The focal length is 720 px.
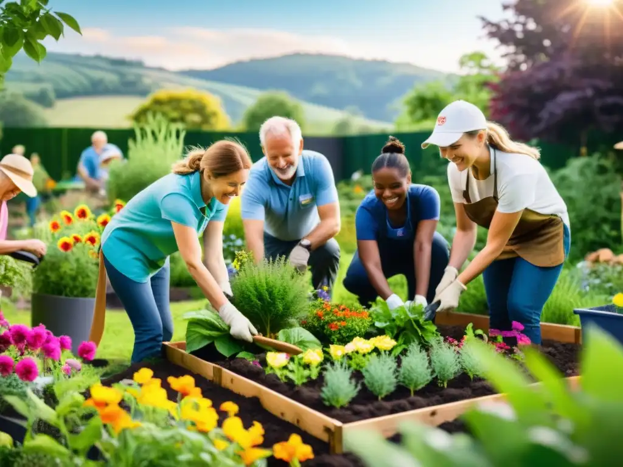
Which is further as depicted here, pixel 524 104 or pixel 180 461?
pixel 524 104

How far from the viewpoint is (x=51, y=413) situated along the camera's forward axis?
211cm

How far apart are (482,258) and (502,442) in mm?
2999

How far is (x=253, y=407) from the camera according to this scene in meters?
2.77

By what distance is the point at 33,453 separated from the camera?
197 cm

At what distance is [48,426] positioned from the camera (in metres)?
2.56

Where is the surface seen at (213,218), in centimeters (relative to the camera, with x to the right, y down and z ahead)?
(-49, -7, 362)

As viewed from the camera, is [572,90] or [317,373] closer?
[317,373]

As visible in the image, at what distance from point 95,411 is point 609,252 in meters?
5.47

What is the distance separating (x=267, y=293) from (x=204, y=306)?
115 cm

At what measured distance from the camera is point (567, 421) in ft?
2.42

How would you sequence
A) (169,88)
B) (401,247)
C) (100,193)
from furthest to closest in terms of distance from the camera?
(169,88), (100,193), (401,247)

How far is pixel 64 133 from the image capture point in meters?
16.6

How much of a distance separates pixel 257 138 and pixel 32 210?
612cm

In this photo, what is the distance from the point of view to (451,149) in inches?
136

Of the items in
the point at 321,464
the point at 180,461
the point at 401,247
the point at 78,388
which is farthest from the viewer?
the point at 401,247

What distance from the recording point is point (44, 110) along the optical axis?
107 feet

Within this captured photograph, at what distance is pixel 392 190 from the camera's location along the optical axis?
3967mm

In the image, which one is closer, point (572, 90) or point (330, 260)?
point (330, 260)

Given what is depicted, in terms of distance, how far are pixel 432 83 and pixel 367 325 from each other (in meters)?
21.8

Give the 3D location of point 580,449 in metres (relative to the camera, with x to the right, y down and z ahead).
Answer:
(0.27, 0.21, 0.71)

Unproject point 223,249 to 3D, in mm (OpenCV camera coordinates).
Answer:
(-868, 159, 7094)

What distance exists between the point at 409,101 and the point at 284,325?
21942 mm
